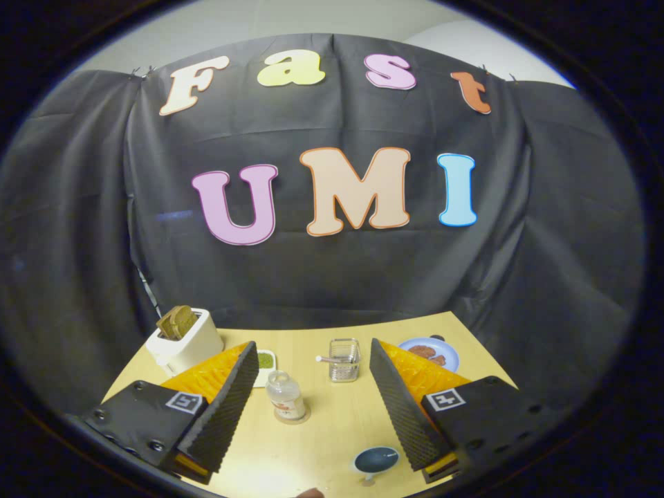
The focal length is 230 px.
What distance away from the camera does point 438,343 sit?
0.560m

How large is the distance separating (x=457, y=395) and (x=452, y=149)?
86.1cm

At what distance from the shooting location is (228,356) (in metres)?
0.107

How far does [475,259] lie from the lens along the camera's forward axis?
77.9 cm

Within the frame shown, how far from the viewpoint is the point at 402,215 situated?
0.722 meters

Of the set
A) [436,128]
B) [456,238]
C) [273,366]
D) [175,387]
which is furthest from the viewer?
[456,238]

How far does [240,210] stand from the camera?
67.5cm

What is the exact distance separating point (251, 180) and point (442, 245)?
70.4cm

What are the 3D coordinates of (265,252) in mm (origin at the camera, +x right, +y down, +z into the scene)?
(-221, 13, 729)

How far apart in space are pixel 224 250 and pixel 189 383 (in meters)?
0.712

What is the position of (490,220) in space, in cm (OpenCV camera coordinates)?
(62.9, -13.7, 73.6)

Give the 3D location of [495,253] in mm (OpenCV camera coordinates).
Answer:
(696, 13, 781)

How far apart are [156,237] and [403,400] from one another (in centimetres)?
91.6

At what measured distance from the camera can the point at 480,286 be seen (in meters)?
0.805

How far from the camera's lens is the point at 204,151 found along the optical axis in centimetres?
59.3

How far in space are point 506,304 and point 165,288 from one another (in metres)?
1.507

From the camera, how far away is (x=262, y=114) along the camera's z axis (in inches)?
22.38

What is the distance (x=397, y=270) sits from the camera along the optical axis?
785 millimetres

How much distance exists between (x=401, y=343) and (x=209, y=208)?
30.34 inches

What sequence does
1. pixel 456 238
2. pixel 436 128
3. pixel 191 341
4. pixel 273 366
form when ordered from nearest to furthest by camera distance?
pixel 191 341
pixel 273 366
pixel 436 128
pixel 456 238

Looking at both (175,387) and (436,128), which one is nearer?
(175,387)

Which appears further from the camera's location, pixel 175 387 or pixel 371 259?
pixel 371 259
